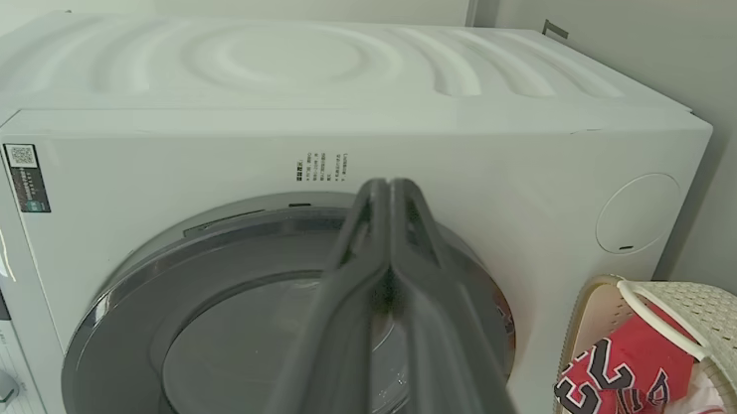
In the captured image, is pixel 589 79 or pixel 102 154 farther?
pixel 589 79

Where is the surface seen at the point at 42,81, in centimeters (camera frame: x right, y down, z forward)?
(-23.7, -9.0, 34.4)

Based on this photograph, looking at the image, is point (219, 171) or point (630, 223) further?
point (630, 223)

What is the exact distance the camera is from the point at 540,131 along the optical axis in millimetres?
340

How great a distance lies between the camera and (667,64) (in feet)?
1.448

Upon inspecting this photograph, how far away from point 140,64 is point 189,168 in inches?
5.43

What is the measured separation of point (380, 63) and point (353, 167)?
13.9cm

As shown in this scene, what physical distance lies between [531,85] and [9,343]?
0.454 metres

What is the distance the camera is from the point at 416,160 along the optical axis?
33.0 cm

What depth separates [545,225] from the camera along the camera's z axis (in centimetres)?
39.0

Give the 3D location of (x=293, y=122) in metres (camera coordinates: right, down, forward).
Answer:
(-0.049, -0.055, 0.314)

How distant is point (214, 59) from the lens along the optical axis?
0.400 m

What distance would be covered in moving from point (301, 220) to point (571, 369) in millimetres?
295

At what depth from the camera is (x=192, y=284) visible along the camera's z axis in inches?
12.58

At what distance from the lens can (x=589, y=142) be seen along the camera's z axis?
1.156 feet

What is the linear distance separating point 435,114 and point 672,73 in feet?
0.845

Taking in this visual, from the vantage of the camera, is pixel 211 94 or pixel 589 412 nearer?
pixel 211 94

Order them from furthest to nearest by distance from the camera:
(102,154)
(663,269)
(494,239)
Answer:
(663,269) > (494,239) > (102,154)

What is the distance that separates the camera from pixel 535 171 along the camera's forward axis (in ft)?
1.171

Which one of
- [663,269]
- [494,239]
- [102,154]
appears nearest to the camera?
[102,154]

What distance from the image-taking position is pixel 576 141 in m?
0.349

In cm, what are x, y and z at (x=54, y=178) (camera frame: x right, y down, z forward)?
(-19.2, -1.7, 29.6)
